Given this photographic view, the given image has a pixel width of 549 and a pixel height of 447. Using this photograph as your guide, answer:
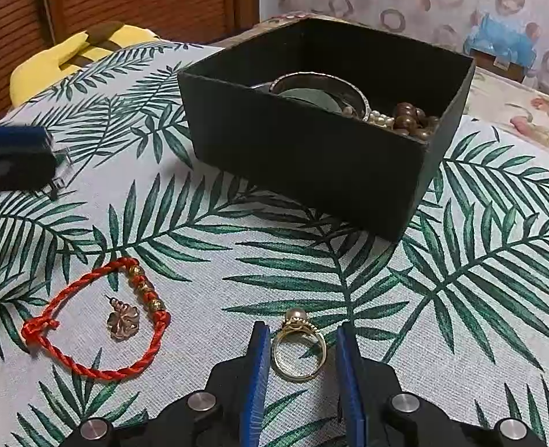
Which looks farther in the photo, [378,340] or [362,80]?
[362,80]

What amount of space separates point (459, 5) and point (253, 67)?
74.94 inches

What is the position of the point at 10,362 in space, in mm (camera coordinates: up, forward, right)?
(-60, 121, -124)

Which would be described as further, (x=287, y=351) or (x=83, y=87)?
(x=83, y=87)

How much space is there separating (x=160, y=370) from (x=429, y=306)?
0.109 m

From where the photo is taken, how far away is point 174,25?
1016 millimetres

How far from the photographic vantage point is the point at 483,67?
1383 millimetres

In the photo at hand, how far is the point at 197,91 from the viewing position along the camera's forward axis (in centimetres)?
16.5

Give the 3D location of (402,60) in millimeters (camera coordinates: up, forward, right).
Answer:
(110, 208, 82)

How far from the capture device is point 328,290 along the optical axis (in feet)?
0.463

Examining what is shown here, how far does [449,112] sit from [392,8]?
78.93 inches

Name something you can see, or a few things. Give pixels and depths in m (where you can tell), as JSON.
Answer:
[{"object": "palm-leaf tablecloth", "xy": [507, 320], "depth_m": 0.123}, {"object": "gold ring", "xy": [299, 349]}, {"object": "small flower charm", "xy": [124, 320], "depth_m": 0.134}]

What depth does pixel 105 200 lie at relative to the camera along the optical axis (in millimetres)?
188

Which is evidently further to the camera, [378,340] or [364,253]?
[364,253]

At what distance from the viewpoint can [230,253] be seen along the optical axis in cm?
15.7

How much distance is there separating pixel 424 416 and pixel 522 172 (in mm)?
192

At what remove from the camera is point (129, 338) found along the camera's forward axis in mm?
130

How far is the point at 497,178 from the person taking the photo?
0.186 m
